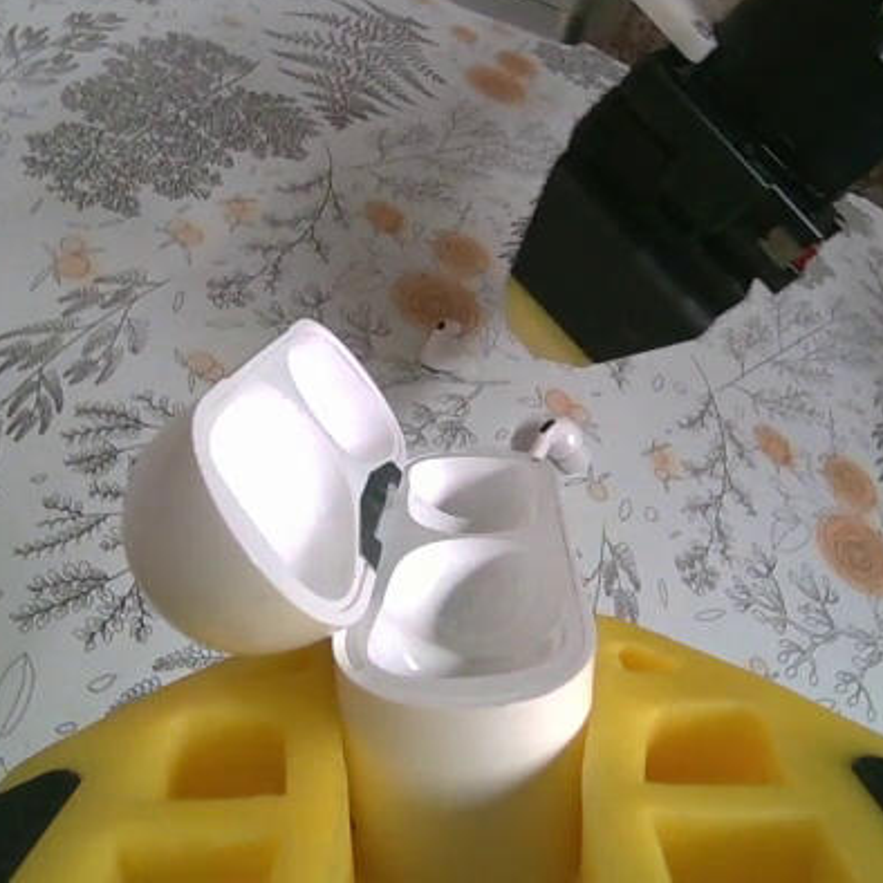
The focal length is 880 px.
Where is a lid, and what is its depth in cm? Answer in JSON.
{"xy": [252, 530], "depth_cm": 6.2}
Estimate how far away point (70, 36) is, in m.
0.408
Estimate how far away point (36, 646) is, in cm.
22.1
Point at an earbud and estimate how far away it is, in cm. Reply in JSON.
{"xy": [561, 435], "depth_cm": 32.8}
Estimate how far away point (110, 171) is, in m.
0.354
